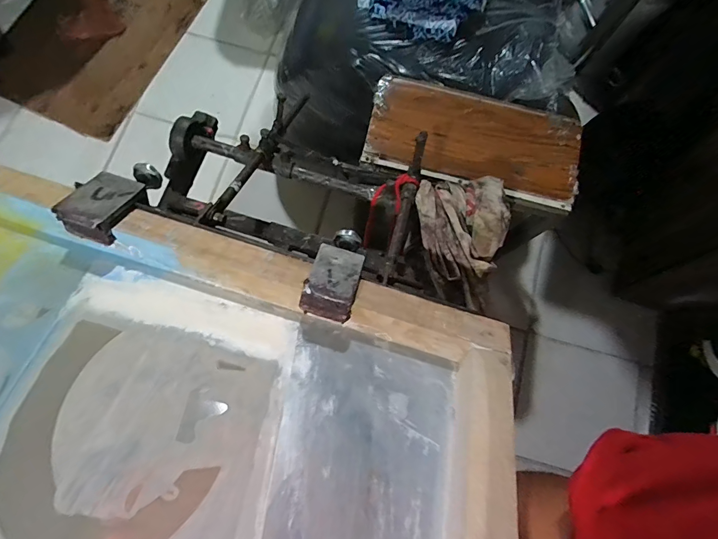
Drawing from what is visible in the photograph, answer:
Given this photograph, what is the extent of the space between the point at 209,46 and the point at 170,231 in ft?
4.825

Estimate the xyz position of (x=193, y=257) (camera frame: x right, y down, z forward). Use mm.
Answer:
(-175, -12, 402)

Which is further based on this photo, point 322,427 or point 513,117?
point 513,117

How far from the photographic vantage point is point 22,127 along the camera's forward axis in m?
1.409

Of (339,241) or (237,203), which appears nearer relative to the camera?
(339,241)

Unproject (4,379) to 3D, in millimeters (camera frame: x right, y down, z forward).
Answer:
(-299, 92, 321)

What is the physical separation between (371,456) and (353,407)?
46 mm

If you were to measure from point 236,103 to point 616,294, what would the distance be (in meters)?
1.618

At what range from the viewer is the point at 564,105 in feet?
5.328

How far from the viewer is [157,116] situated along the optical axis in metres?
1.466

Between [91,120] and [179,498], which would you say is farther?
[91,120]

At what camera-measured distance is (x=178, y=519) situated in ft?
0.912

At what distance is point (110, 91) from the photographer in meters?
1.456

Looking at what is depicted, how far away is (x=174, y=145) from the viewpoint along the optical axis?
57.3 centimetres

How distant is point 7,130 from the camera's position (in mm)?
1400

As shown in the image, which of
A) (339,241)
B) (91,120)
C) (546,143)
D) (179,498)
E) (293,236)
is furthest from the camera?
(91,120)

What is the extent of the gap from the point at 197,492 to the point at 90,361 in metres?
0.154

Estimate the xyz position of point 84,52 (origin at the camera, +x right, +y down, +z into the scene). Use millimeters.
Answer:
(-1065, -842, 1477)

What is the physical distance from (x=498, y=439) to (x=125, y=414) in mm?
316

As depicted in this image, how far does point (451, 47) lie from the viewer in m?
0.867

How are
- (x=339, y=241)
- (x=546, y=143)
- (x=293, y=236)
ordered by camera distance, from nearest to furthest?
(x=339, y=241) < (x=293, y=236) < (x=546, y=143)

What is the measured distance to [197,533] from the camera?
0.275 meters

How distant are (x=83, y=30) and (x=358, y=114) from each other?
4.138 feet
